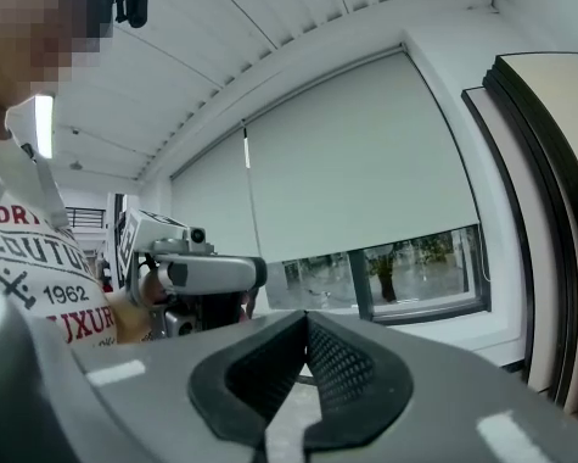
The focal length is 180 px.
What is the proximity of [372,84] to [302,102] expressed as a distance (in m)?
0.623

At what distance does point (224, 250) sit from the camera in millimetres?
1878

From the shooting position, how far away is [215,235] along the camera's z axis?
1961 mm

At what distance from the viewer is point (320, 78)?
128.9 centimetres

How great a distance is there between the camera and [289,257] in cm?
146.5

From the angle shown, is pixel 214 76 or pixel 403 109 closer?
pixel 403 109

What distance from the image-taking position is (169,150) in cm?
217.9

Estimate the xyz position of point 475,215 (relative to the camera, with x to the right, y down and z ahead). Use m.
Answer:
(1.113, -0.088, 0.782)

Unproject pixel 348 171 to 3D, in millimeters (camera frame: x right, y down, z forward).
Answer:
(418, -427, 1212)

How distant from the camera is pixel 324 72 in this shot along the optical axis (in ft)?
4.119

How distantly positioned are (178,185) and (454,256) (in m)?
3.296

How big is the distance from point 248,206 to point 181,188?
1429 mm

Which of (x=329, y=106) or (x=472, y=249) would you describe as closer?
(x=472, y=249)

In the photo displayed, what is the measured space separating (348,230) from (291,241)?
46.5cm

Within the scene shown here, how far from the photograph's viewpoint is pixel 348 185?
1213 millimetres

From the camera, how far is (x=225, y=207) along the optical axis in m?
1.881

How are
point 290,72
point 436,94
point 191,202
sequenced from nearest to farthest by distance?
point 436,94, point 290,72, point 191,202

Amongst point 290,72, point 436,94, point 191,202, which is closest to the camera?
point 436,94

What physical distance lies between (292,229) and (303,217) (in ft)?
0.441

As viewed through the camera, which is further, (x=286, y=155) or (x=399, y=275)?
(x=286, y=155)

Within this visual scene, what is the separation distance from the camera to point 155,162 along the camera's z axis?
2.446m

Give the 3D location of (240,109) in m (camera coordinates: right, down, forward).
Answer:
(-0.520, -1.233, 1.642)

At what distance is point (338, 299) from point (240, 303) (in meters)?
1.426
